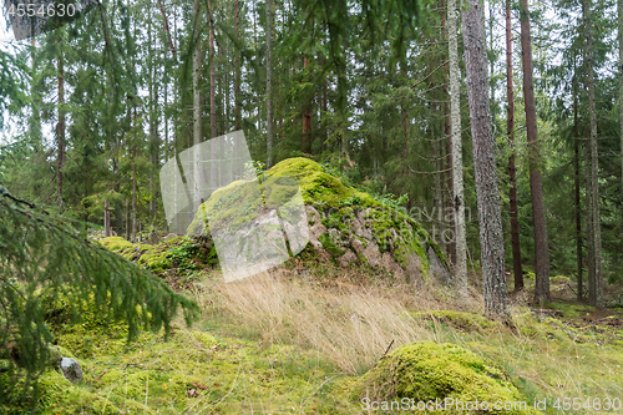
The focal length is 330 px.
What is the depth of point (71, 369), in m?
2.527
